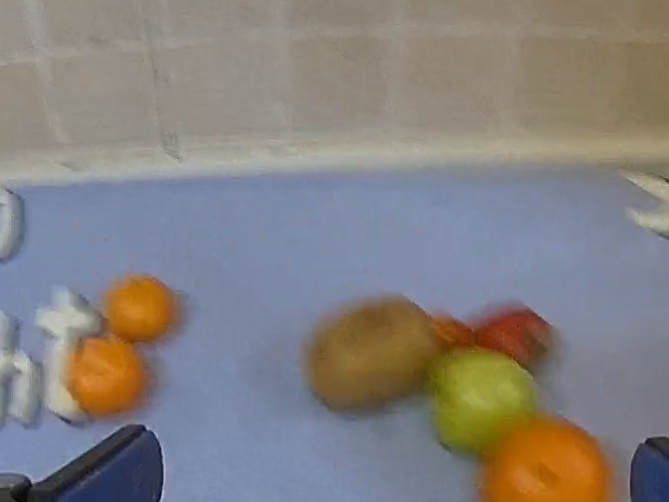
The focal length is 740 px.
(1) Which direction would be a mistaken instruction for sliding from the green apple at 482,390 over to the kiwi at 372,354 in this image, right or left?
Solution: right
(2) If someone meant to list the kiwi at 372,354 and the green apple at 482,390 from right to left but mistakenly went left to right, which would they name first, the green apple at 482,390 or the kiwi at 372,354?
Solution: the kiwi
